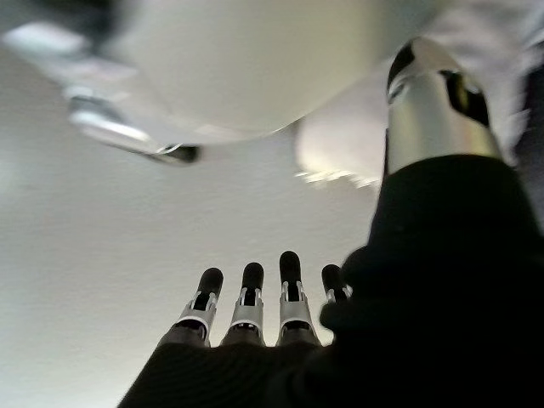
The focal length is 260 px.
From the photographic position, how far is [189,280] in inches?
21.77

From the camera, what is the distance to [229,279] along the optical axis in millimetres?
563

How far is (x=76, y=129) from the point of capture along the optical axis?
0.466 metres

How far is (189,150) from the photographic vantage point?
0.493 m

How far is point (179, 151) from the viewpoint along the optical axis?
487mm

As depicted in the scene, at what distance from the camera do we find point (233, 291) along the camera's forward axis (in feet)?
1.869

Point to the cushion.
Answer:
(341, 148)
